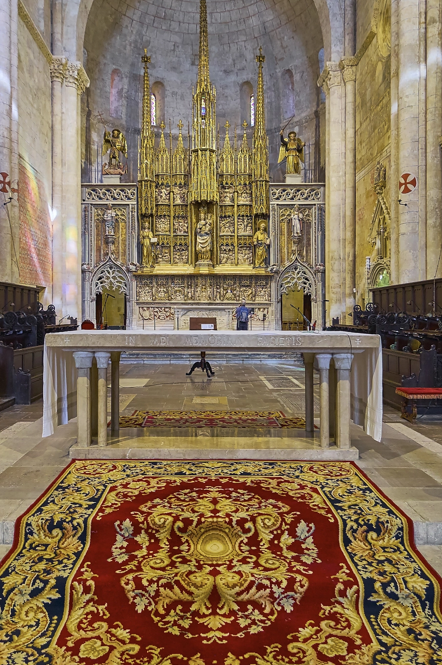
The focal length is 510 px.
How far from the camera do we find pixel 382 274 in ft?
48.9

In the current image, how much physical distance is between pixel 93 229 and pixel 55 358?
14.4 meters

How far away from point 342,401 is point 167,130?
66.3 ft

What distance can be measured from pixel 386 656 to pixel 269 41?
23.9 m

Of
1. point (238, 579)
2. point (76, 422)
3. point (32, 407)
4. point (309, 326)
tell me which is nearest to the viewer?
point (238, 579)

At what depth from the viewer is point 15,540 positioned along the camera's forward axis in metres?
3.12

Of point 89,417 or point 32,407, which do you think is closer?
point 89,417

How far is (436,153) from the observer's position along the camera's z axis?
1160cm

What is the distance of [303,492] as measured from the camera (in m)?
3.75

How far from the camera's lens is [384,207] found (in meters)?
14.2

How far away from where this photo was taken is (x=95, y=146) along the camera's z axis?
67.4 feet

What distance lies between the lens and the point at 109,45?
20.7 metres

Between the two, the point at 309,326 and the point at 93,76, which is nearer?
the point at 309,326

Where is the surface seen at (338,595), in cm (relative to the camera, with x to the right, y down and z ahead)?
(61, 138, 281)

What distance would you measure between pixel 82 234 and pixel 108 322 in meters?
4.08

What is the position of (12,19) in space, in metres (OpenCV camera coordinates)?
(-4.93, -7.40, 11.52)

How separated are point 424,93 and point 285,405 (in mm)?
8821

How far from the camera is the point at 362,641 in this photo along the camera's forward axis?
2508 mm

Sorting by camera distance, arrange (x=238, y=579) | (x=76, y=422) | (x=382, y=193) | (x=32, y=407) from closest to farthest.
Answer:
(x=238, y=579)
(x=76, y=422)
(x=32, y=407)
(x=382, y=193)

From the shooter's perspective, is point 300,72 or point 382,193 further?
point 300,72

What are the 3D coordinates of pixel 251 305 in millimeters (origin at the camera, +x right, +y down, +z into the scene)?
(1066, -993, 17974)

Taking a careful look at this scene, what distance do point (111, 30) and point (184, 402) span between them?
19464mm

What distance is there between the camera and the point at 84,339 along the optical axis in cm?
447
